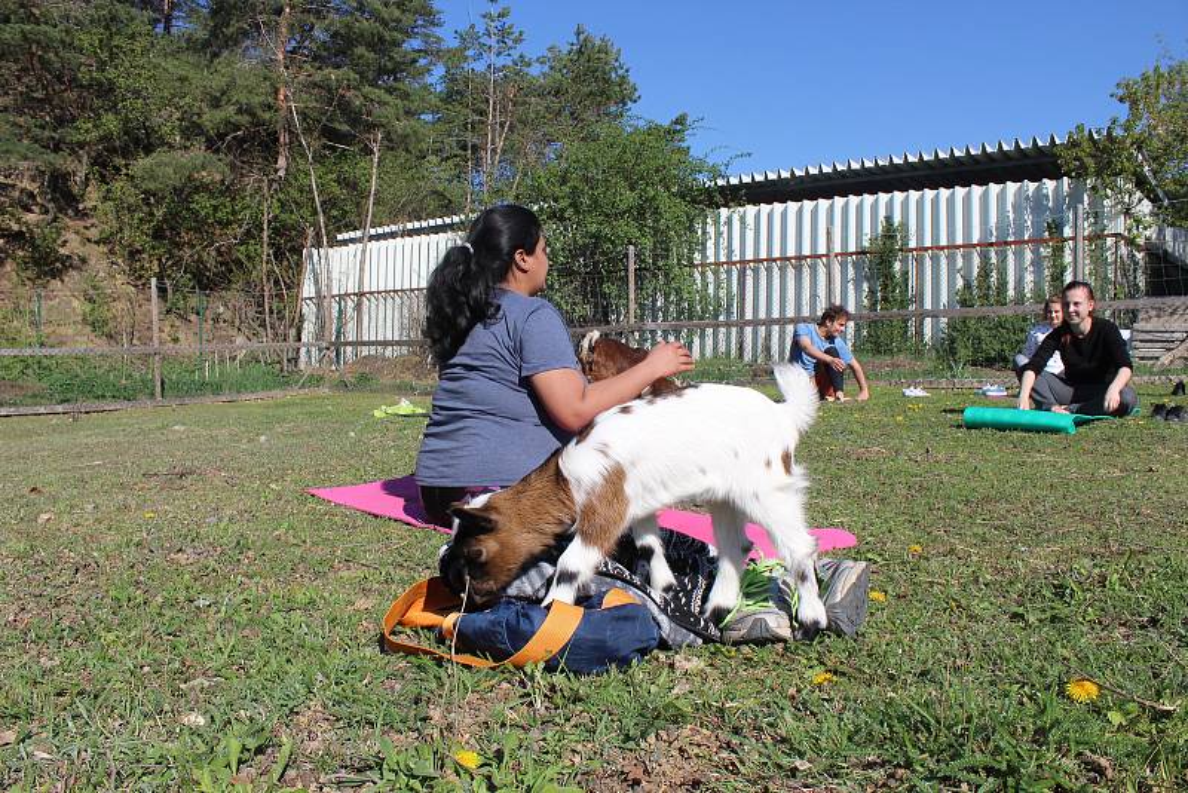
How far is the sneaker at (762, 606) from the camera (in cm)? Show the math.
Edge pixels: (758, 560), (758, 643)
Real size parallel to the image plane ≈ 28.4 cm
Size in the image = 643 - 560 = 83 px
Focal length ≈ 970 px
Distance from the camera = focal length * real size / size in the image = 970 * 28.4 / 83 = 331.9 cm
